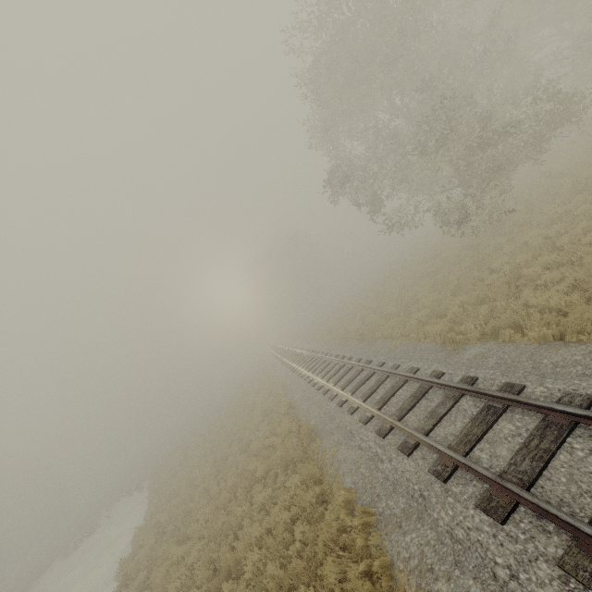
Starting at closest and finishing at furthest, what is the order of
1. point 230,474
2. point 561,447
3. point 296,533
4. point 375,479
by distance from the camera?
point 561,447 < point 375,479 < point 296,533 < point 230,474

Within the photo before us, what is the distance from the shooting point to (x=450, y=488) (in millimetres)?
5125

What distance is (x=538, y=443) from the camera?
462cm

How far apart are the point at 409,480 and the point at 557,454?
2.66 m

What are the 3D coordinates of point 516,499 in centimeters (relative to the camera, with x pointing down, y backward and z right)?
(286, -416, 310)

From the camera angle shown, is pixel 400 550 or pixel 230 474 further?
pixel 230 474

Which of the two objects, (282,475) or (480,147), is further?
(480,147)

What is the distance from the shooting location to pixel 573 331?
6340 millimetres

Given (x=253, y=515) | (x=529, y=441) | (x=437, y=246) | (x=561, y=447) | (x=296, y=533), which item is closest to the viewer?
(x=561, y=447)

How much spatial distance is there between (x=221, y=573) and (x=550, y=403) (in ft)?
30.2

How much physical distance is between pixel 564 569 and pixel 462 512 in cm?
149

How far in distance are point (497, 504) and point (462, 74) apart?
74.4ft

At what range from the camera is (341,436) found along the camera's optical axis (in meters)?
9.68

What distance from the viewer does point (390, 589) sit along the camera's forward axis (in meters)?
4.89

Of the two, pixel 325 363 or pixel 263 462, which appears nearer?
pixel 263 462

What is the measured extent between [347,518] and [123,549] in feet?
67.5

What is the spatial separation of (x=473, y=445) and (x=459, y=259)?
47.7 ft

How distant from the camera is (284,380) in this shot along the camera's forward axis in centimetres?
2392

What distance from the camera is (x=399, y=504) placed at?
580cm

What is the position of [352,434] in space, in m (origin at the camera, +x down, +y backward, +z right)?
(4.26, -9.12, 1.75)

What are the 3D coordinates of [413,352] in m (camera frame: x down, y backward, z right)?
(2.14, -11.14, 4.40)

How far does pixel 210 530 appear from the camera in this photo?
33.4 feet
